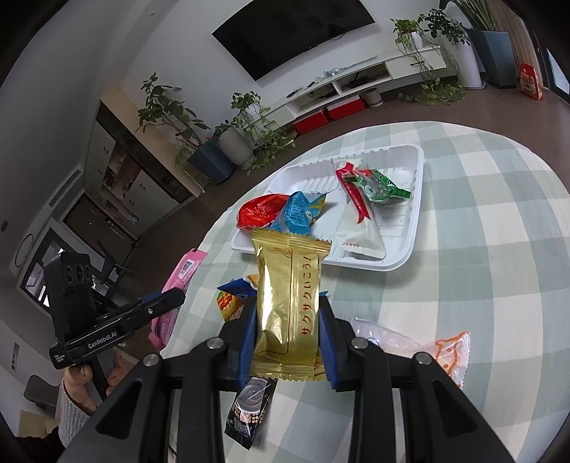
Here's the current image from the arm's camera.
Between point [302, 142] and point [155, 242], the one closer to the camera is point [302, 142].
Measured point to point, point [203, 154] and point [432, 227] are 2.5m apart.
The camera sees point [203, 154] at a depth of 2.2m.
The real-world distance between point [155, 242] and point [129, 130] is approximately 1.8m.
